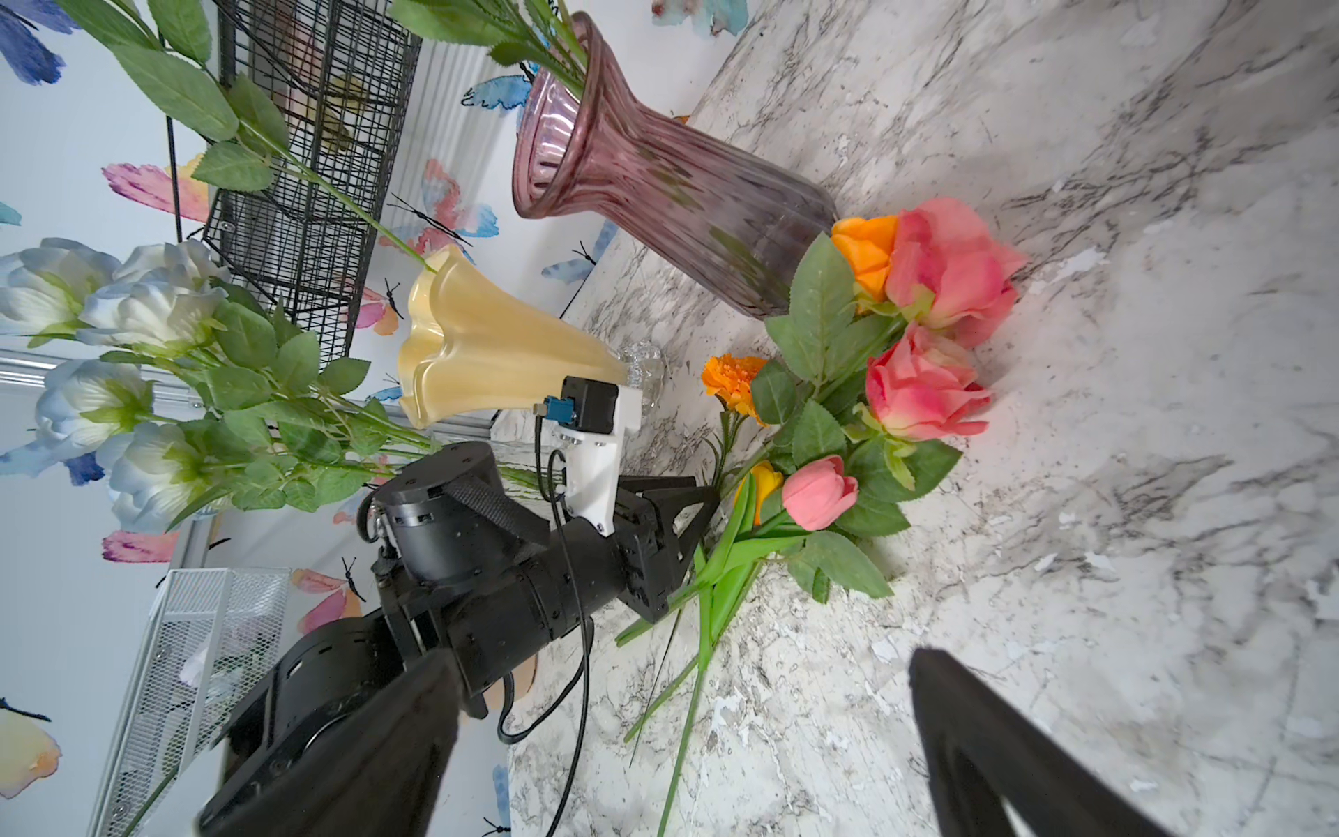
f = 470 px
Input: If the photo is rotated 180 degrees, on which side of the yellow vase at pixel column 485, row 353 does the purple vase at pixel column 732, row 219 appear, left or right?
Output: Left
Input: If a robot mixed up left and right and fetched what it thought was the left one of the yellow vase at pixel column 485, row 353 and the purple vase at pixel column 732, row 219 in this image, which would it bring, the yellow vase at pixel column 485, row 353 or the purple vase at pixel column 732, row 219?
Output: The purple vase
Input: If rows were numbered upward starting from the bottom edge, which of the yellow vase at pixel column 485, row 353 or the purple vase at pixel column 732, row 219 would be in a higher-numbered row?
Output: The purple vase
